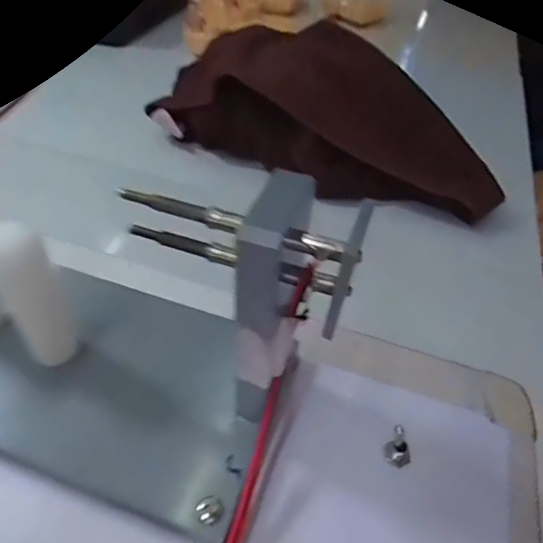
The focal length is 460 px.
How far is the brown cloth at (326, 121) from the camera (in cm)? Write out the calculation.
Edges: (186, 66), (504, 199)
Actual size ~ 27.5 cm
Size in the image = sqrt((504 - 186)**2 + (199 - 66)**2) = 345 px
Distance from the camera = focal length * actual size / size in the image = 460 * 27.5 / 345 = 36.7 cm
